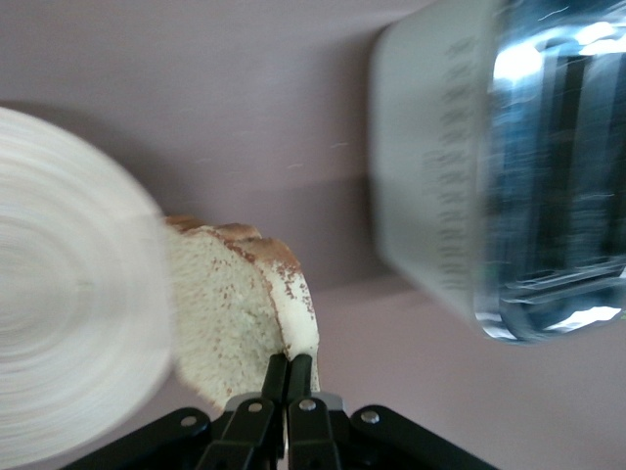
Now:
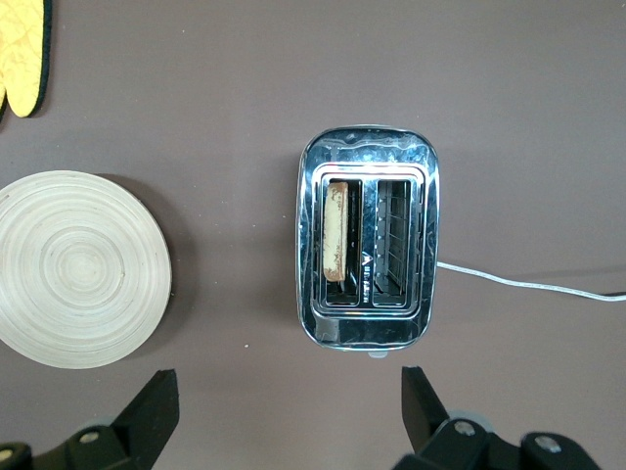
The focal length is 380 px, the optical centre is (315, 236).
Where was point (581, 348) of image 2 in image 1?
out of view
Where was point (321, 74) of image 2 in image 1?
out of view
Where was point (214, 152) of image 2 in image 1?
[212, 41]
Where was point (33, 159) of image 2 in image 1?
out of view
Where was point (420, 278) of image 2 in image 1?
out of view
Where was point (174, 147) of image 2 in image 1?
[132, 35]
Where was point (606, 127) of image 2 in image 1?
out of view
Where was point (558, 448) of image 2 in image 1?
on the gripper
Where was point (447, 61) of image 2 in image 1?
out of view
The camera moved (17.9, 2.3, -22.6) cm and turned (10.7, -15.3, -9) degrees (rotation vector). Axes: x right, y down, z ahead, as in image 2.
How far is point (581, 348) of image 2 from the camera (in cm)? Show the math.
In image 1: out of view, so can't triangulate
Depth: about 61.0 cm
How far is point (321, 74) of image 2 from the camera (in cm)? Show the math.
In image 1: out of view, so can't triangulate
Depth: about 56.3 cm
